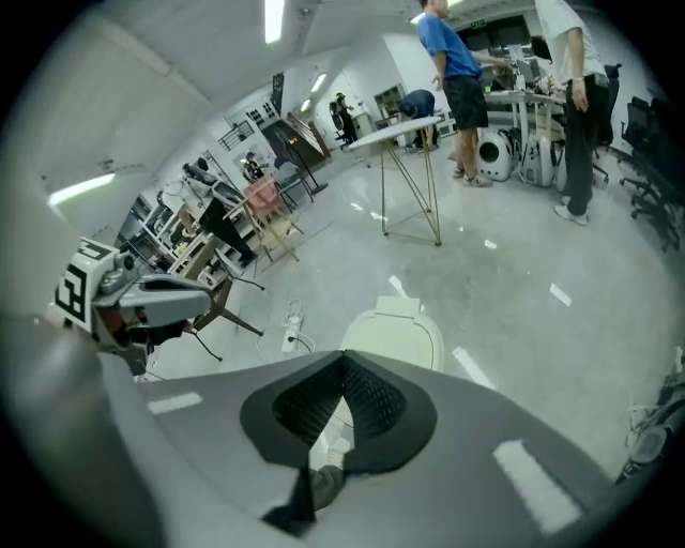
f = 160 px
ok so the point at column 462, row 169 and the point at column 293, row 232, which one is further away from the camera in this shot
point at column 293, row 232
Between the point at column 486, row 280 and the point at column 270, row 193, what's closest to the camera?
point at column 486, row 280
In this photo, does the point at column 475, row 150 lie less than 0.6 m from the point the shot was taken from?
No.
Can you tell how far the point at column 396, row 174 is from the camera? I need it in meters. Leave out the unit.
1.95
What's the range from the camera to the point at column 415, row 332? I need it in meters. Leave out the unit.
0.31
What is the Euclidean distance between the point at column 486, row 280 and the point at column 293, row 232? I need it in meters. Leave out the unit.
2.06
